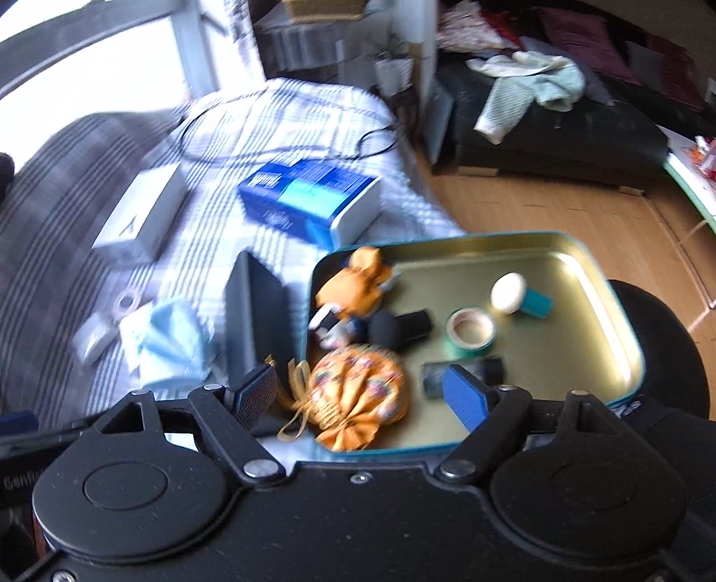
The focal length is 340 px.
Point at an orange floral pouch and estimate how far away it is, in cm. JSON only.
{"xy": [358, 394], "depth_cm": 23.2}
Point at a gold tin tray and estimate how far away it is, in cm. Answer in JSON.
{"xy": [577, 268], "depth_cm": 31.9}
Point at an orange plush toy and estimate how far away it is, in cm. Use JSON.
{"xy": [358, 281], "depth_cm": 29.5}
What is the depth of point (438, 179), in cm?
111.6
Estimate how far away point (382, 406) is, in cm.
23.1
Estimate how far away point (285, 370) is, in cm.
26.5
